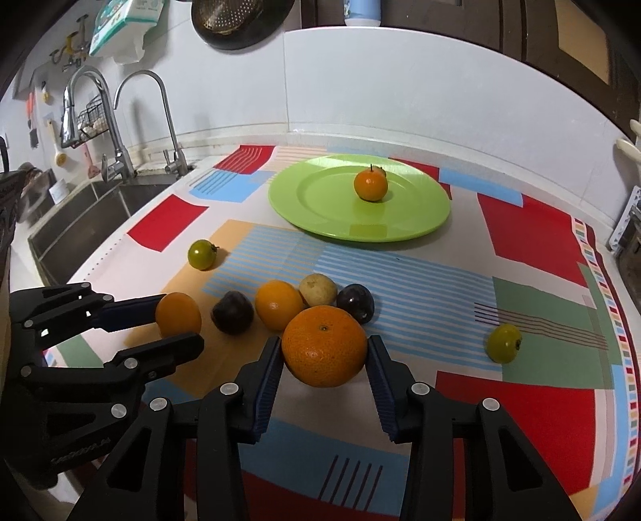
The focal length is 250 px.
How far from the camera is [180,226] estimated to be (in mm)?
270

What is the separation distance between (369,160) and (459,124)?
6.55 inches

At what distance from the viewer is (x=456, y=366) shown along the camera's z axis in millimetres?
146

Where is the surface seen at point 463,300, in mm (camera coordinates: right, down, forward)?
(118, 21, 185)

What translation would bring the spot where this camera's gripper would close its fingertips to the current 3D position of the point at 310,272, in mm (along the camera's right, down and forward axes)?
(-13, -39, 81)

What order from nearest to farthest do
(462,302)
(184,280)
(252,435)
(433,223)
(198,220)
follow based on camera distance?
1. (252,435)
2. (462,302)
3. (184,280)
4. (433,223)
5. (198,220)

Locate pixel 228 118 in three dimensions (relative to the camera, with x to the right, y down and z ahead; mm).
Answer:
(-201, -330, 413)

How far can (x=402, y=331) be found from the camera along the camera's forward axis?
0.169 metres

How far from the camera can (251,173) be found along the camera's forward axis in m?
0.366

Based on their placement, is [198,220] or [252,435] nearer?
[252,435]

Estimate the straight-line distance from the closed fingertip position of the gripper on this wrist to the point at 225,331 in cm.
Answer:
7.8

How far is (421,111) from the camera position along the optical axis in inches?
11.98

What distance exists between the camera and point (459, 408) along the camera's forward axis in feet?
0.217

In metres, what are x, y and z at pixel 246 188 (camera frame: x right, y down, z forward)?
(-0.113, -0.127, 0.329)

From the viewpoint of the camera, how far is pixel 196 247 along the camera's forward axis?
0.666 feet

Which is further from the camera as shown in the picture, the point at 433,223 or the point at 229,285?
the point at 433,223

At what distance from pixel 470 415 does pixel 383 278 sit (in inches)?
5.88

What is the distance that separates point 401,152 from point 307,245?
0.252 metres

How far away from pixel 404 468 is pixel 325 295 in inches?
4.86

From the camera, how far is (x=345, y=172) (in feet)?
1.105

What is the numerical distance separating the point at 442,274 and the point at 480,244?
0.082 meters

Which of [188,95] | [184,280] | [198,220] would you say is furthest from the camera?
[188,95]

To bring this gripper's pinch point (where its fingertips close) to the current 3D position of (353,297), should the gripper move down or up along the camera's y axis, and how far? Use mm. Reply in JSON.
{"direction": "up", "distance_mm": 22}

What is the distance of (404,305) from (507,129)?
0.353 m

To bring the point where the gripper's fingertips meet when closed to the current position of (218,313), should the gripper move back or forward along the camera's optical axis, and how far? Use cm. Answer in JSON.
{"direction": "forward", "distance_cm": 2.8}

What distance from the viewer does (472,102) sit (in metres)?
0.258

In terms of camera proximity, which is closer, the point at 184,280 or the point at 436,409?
the point at 436,409
